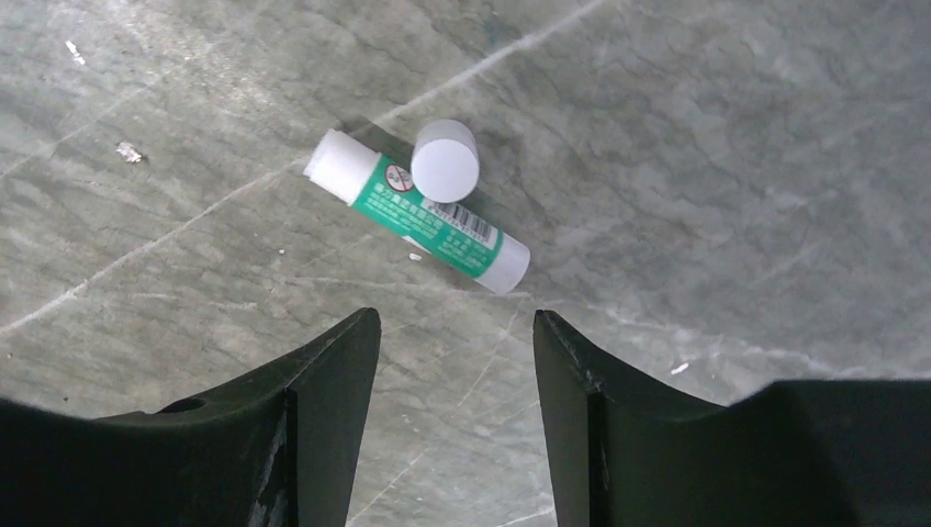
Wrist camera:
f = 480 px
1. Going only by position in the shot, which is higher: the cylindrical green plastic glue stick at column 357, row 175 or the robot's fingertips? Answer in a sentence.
The cylindrical green plastic glue stick at column 357, row 175 is higher in the shot.
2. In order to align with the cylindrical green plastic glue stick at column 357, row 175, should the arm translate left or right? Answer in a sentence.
In the photo, the cylindrical green plastic glue stick at column 357, row 175 is found to the left of the gripper.
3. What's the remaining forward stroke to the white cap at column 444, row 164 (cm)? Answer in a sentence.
The axial distance from the jaws to the white cap at column 444, row 164 is 2.8 centimeters.
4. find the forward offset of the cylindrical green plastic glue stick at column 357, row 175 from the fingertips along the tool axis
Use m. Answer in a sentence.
Ignoring sideways offset, the cylindrical green plastic glue stick at column 357, row 175 is ahead of the fingertips along the tool axis by 0.027 meters.
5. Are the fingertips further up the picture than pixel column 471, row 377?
Yes.
